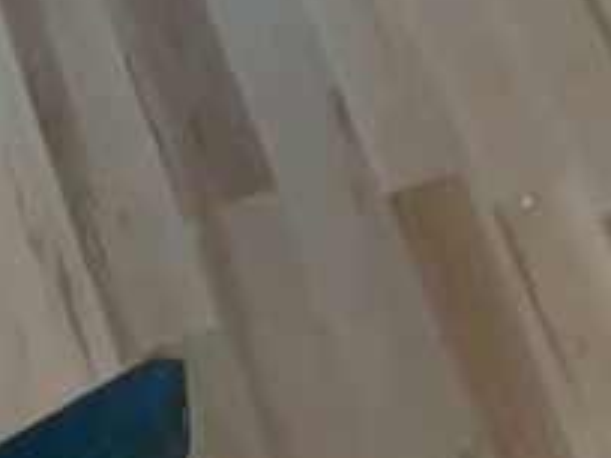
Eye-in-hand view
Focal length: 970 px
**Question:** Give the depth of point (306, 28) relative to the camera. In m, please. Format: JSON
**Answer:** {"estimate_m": 0.459}

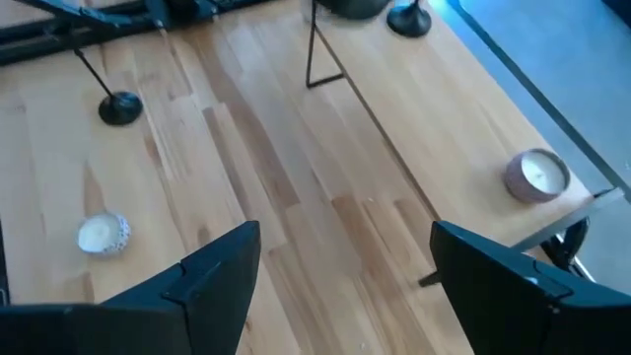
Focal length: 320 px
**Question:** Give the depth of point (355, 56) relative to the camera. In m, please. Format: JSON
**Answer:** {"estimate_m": 0.454}

